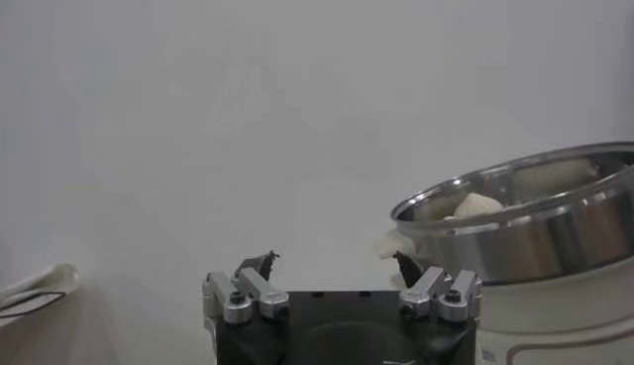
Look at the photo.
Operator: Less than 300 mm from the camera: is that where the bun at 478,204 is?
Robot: no
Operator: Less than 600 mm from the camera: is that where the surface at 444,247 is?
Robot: yes
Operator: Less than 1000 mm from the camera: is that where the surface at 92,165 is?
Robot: yes
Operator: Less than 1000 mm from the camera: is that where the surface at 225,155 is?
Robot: yes
